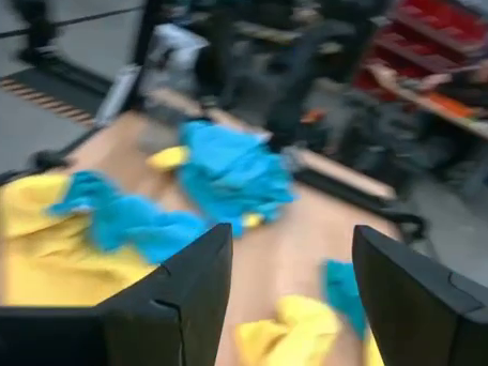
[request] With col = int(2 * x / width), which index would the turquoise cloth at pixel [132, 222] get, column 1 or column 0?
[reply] column 0
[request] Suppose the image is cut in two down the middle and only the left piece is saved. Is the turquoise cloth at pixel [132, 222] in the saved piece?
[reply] yes
